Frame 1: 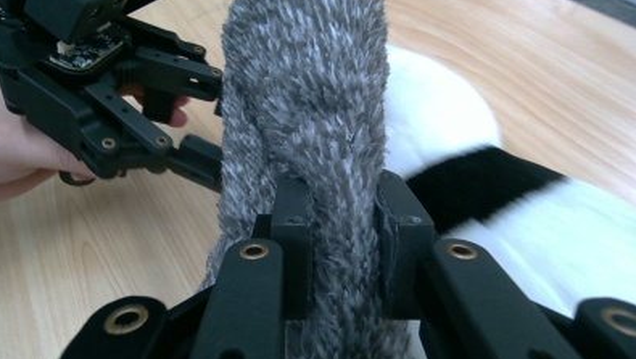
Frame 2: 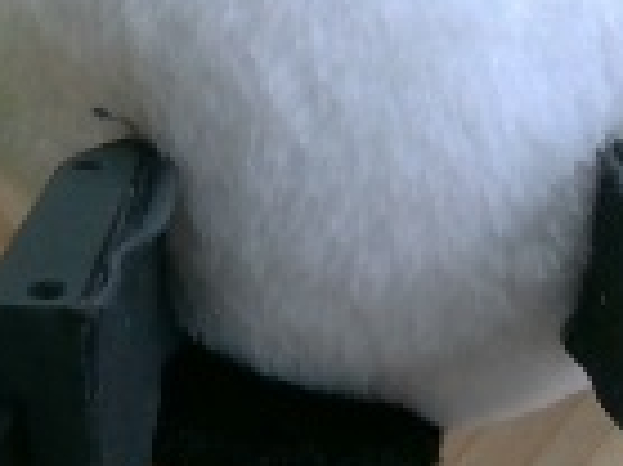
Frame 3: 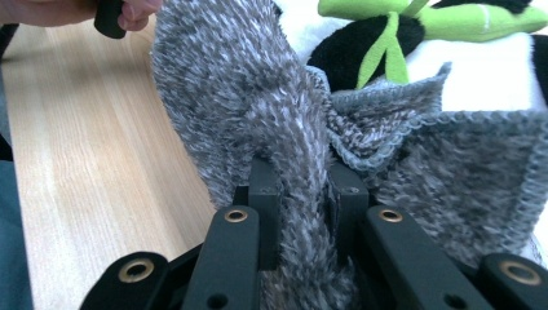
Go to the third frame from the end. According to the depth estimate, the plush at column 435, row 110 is 0.15 metres from the camera.
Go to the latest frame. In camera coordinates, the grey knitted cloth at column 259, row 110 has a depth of 0.10 metres.
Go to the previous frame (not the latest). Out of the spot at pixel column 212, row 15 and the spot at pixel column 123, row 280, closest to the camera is the spot at pixel column 123, row 280.
